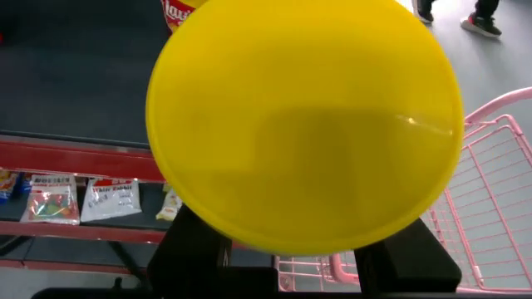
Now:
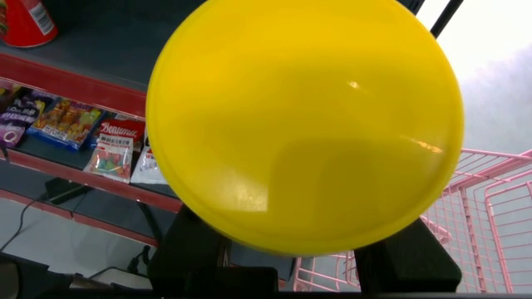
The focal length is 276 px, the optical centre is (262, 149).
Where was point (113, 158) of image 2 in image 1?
[54, 199]
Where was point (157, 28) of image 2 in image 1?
[64, 60]
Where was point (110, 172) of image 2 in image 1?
[55, 216]
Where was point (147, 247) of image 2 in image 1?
[119, 280]
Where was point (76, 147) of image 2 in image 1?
[6, 196]
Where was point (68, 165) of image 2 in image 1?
[1, 219]
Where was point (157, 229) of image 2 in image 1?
[126, 256]
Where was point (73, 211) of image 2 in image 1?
[23, 259]
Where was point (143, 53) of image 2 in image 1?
[51, 94]
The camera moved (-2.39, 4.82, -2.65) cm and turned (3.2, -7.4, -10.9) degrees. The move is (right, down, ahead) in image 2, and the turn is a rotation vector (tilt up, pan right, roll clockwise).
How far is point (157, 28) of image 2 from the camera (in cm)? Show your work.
Match in image 1: (64, 60)
Lens distortion: small
With the camera's turn undone = (64, 60) rotated by (-3.2, 7.4, 10.9) degrees = (133, 53)
Parallax in y = 53 − 28 = 25 px
Pixels from centre = 53 − 149 = -96 px
Depth = (focal length × move down − pixels from centre × move ahead) ÷ parallax = (276 × 4.82 − (-96) × (-2.65)) ÷ 25 = (1330.32 − 254.4) ÷ 25 = 1075.92 ÷ 25 = 43.0 cm
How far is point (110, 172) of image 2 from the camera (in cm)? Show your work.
Match in image 1: (55, 216)
Lens distortion: small
With the camera's turn undone = (55, 216) rotated by (-3.2, 7.4, 10.9) degrees = (95, 192)
Parallax in y = 192 − 172 = 20 px
Pixels from centre = 192 − 149 = 43 px
Depth = (focal length × move down − pixels from centre × move ahead) ÷ parallax = (276 × 4.82 − 43 × (-2.65)) ÷ 20 = (1330.32 − (-113.95)) ÷ 20 = 1444.27 ÷ 20 = 72.2 cm
